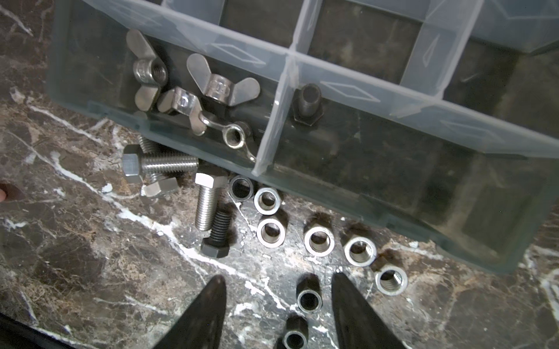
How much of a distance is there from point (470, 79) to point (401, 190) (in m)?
0.09

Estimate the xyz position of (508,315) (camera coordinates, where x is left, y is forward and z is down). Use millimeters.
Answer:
(-182, 155, 105)

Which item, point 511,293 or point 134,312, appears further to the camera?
point 134,312

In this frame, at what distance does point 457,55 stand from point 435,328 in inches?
7.63

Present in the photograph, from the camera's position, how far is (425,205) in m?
0.15

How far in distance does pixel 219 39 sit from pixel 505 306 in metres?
0.28

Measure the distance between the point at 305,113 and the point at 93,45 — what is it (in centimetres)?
15.9

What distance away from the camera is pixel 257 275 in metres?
0.18

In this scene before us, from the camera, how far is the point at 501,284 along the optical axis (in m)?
0.15

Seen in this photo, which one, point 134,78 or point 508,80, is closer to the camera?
point 508,80

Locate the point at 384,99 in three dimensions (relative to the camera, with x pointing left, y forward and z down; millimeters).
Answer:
(-59, 110, -38)

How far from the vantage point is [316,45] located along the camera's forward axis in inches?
5.86

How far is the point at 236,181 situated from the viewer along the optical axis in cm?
15.9

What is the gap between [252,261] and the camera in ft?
0.58

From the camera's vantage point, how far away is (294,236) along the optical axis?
169mm

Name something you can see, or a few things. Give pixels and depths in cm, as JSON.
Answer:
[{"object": "black screw", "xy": [219, 233], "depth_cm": 16.2}, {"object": "dark nut", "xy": [309, 299], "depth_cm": 16.8}, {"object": "dark screw", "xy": [307, 101], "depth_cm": 11.8}]

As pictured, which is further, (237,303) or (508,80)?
(237,303)

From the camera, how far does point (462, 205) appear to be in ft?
0.47
